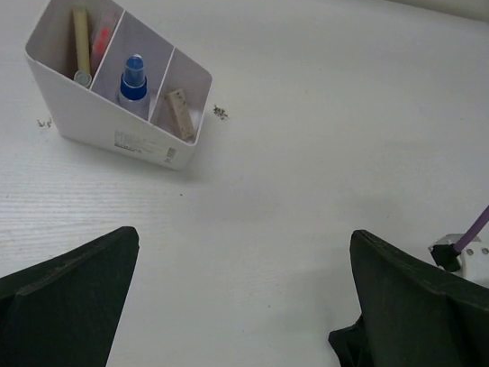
Is a rightward sweep from the image centre the one that risks meeting the blue-and-white tube at <133, 80>? no
Should a stitched panorama frame go on the right or left edge to reveal more space on the side of the gripper opposite the blue-and-white tube at <133, 80>? right
